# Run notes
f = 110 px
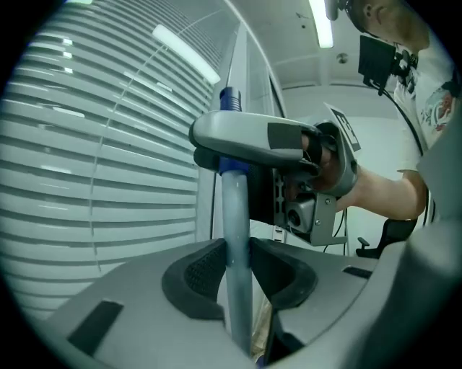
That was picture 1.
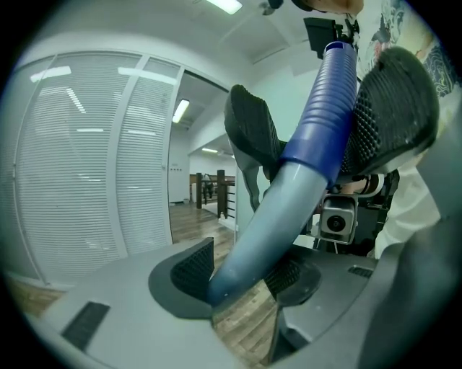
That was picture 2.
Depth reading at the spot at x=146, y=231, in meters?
roughly 0.809 meters
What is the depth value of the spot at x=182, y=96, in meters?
roughly 2.593 meters
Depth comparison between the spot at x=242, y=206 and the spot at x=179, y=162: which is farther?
the spot at x=179, y=162
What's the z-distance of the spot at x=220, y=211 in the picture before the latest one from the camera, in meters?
roughly 0.212 meters
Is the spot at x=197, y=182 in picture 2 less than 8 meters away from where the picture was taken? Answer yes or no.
yes
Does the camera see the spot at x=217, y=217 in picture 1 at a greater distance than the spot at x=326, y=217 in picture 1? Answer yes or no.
yes
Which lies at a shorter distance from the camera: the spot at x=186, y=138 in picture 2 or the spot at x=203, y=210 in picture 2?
the spot at x=203, y=210 in picture 2
